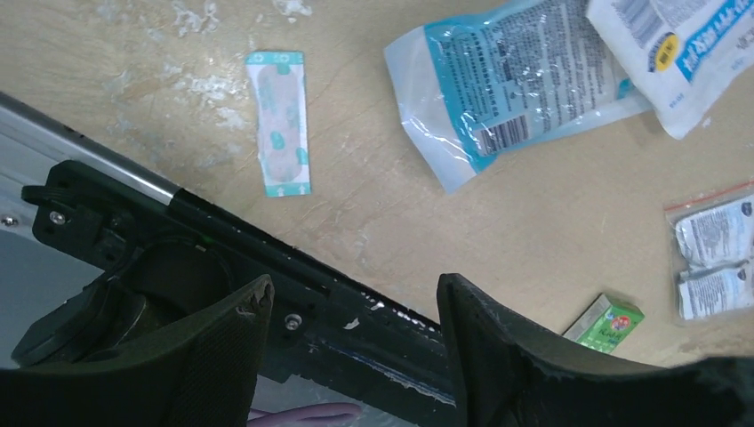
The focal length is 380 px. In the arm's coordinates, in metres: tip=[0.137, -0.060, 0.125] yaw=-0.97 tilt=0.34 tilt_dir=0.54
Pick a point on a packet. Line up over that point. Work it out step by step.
Packet: pixel (509, 76)
Where the gripper would land: (366, 170)
Gap right in the image ≈ 0.077 m
Gap up in the image ≈ 0.063 m
Image right, in the arm's axes = (cos(yaw), sin(yaw)) = (cos(-0.97), sin(-0.97)) = (0.565, -0.825)
Image up, in the arm's axes = (-sin(yaw), cos(yaw)) = (0.825, 0.565)
Move = gap right × image right + gap up × image up = 0.077 × (0.565, -0.825) + 0.063 × (0.825, 0.565) = (0.095, -0.028) m
New position = tip + move = (0.137, -0.060) + (0.095, -0.028) = (0.232, -0.088) m
Distance to move = √(0.095² + (-0.028)²) = 0.099 m
Lined up before moving (within 0.02 m)? 0.099 ≥ 0.02, so no
